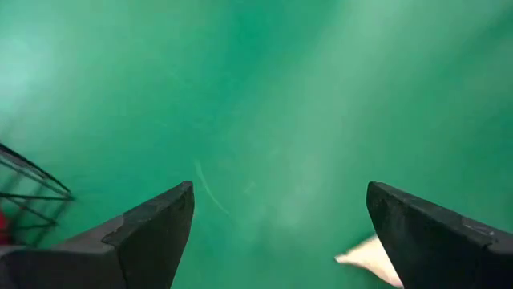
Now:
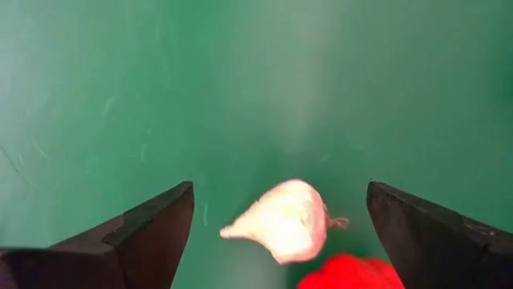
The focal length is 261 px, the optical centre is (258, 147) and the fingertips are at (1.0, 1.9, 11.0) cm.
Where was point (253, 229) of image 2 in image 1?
[370, 258]
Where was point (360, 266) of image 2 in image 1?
out of view
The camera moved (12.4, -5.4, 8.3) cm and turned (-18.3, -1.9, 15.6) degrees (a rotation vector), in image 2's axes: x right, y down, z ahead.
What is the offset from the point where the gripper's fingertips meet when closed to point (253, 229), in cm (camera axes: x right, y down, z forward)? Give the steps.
Same point in image 1: (370, 258)
Lens distortion: small
Without the rotation = (370, 258) rotated by (18.3, 1.9, -15.6) degrees = (387, 138)
Parallax in x = 387 − 253 = 134 px
Pixels from centre = 387 − 258 = 129 px
Depth = (focal length × move right − pixels from centre × move ahead) / parallax = (261 × 12.4 − 129 × 8.3) / 134 = (3236.4 − 1070.7) / 134 = 2165.7 / 134 = 16.2 cm
Right of the camera = (x − centre x) × depth / focal length = (253 − 258) × 16.2 / 261 = -0.3 cm
Down from the camera = (y − centre y) × depth / focal length = (229 − 147) × 16.2 / 261 = 5.1 cm
From the fingertips = (right, down, depth) − fingertips = (-0.3, 5.1, 16.2) − (1.0, 1.9, 11.0) = (-1.3, 3.2, 5.2) cm
Is that point where the fingertips would close? no
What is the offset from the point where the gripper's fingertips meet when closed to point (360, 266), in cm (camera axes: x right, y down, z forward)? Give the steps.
Same point in image 1: out of view, so can't triangulate
Depth ≈ 14.2 cm
Right of the camera = (x − centre x) × depth / focal length = (360 − 258) × 14.2 / 261 = 5.5 cm
Down from the camera = (y − centre y) × depth / focal length = (266 − 147) × 14.2 / 261 = 6.5 cm
From the fingertips = (right, down, depth) − fingertips = (5.5, 6.5, 14.2) − (1.0, 1.9, 11.0) = (4.5, 4.6, 3.2) cm
Is that point where the fingertips would close? no
